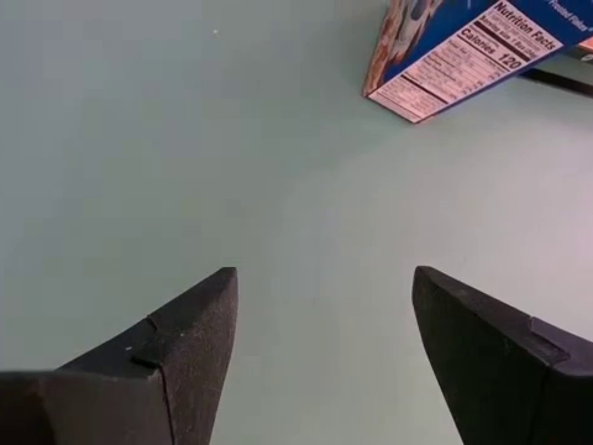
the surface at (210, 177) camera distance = 206 millimeters
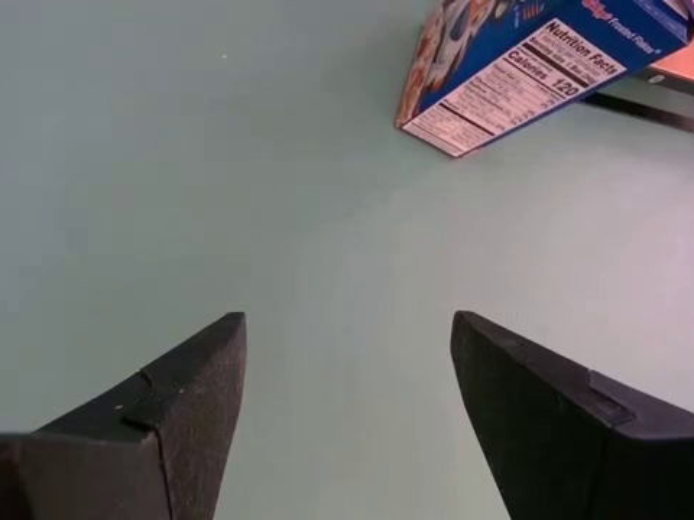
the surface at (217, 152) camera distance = 210 millimeters
